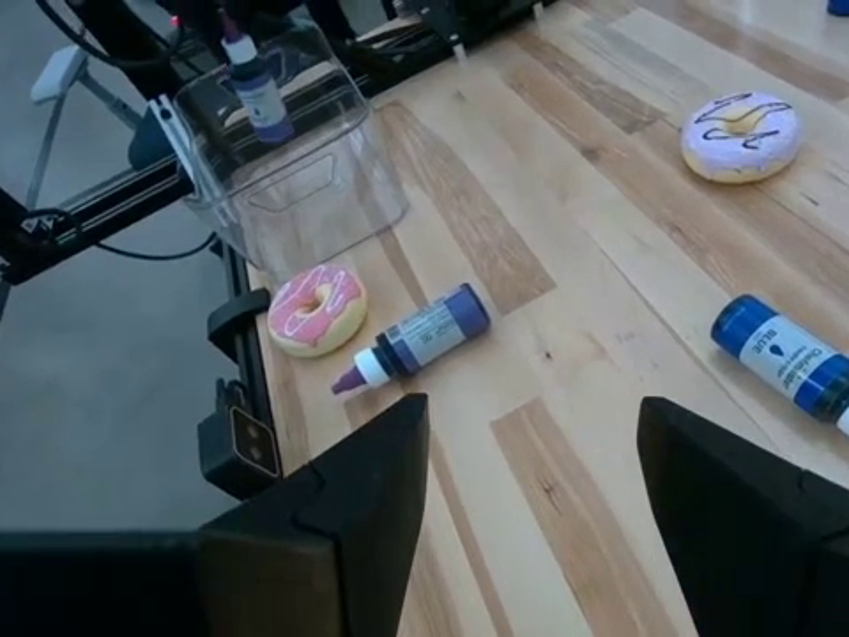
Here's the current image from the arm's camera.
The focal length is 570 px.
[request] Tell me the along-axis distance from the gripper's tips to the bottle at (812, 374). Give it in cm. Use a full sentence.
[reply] Ignoring sideways offset, the bottle at (812, 374) is ahead of the fingertips along the tool axis by 17 cm.
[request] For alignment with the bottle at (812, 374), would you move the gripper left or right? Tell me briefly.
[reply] The bottle at (812, 374) is positioned to the gripper's right.
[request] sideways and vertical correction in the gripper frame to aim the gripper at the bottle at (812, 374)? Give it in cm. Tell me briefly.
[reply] Move 16 cm to the right and 7 cm down.
